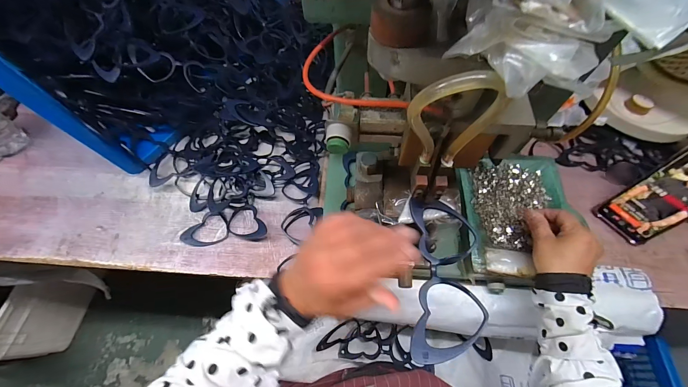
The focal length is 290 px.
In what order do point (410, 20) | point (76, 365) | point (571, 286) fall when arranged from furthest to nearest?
point (76, 365) → point (571, 286) → point (410, 20)

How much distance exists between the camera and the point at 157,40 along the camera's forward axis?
50.9cm

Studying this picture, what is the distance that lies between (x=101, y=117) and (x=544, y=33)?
66.2 centimetres

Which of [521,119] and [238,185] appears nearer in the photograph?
[521,119]

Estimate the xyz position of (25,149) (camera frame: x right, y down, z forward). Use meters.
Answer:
(-0.635, -0.087, 0.577)

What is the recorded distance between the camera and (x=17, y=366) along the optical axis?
100.0 centimetres

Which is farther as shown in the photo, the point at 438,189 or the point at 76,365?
the point at 76,365

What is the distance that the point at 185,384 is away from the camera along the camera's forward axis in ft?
0.860

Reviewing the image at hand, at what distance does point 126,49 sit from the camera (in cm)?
47.2

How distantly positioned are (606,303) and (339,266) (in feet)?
1.457

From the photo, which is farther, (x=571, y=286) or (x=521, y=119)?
(x=571, y=286)

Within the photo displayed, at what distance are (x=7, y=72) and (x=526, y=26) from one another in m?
0.543

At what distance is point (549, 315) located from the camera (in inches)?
12.97

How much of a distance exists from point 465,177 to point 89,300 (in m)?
1.432

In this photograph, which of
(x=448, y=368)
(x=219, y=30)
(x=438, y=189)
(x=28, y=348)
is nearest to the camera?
(x=438, y=189)

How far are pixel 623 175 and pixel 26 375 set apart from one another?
1797mm

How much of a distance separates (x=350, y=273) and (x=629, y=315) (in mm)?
452

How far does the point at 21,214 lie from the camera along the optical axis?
51.4cm

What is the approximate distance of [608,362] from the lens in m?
0.296

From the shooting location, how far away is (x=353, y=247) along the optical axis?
0.246m

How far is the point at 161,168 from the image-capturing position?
1.778ft

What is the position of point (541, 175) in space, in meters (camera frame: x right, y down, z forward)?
(0.309, -0.029, 0.452)

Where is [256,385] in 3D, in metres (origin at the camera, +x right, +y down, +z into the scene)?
(-0.084, 0.186, 0.280)
